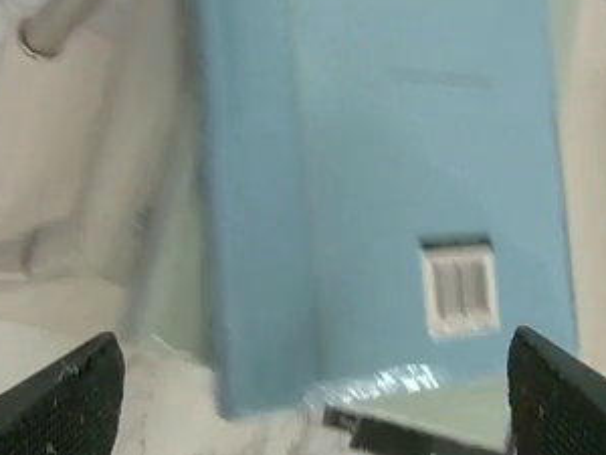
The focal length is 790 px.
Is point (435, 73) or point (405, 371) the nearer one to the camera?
point (405, 371)

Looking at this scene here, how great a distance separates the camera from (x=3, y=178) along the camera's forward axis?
497 millimetres

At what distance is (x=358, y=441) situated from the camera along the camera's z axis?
546 millimetres

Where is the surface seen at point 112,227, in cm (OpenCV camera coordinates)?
(-5.7, 0.0, 23.7)

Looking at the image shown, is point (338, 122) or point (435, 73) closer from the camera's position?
point (338, 122)

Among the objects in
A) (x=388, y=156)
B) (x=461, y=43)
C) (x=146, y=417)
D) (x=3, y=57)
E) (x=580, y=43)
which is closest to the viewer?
(x=388, y=156)

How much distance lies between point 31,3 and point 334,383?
1.498ft

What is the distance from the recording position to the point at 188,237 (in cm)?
22.7

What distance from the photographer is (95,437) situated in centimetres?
13.1

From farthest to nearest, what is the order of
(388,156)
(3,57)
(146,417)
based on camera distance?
(146,417) > (3,57) > (388,156)

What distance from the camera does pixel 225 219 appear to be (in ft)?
0.73

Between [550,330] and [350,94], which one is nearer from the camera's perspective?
[350,94]

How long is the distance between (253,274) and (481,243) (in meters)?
0.09

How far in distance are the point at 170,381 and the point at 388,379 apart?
395 millimetres

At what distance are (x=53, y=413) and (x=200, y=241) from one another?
0.12m

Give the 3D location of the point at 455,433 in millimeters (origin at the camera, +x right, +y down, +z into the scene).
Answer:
(54, 72, 275)

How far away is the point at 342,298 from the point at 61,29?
0.32 m

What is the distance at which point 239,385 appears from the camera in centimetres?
21.8

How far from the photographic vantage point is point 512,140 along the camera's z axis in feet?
0.94

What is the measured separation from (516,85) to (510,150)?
1.01 inches

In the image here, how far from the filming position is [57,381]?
116mm

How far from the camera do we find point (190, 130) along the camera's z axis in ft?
0.77

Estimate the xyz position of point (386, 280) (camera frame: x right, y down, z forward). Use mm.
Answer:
(26, 16, 247)
